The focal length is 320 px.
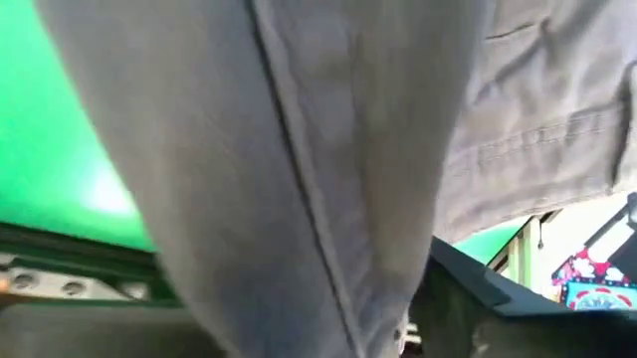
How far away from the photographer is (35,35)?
0.391 ft

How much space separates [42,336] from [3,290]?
0.171 metres

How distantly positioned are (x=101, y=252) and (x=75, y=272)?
0.015m

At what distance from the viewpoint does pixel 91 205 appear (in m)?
0.159

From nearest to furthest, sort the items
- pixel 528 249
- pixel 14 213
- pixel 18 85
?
pixel 18 85 < pixel 14 213 < pixel 528 249

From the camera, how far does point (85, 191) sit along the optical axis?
155 mm

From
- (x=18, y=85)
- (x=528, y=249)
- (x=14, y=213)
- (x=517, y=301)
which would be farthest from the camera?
(x=528, y=249)

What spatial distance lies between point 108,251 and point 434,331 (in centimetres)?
16.7

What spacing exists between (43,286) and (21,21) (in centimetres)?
11.8

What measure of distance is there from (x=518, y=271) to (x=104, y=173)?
0.274 m

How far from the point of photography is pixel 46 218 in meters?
0.158

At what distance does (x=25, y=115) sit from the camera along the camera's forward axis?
0.435ft

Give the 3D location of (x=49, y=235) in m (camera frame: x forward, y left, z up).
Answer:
(0.161, 0.138, -0.027)

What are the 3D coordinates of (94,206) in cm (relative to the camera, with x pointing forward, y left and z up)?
(16.0, 11.4, -1.2)

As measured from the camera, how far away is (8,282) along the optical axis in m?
0.151

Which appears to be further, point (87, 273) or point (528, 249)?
point (528, 249)

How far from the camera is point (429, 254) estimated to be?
8.1 centimetres

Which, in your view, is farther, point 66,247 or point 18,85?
point 66,247

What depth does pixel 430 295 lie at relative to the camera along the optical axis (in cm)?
7.9

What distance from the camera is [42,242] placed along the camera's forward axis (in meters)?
0.158

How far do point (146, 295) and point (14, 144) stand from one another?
0.090m

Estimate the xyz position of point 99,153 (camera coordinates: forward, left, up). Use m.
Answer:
(0.147, 0.102, 0.013)

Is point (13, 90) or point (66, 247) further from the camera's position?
point (66, 247)
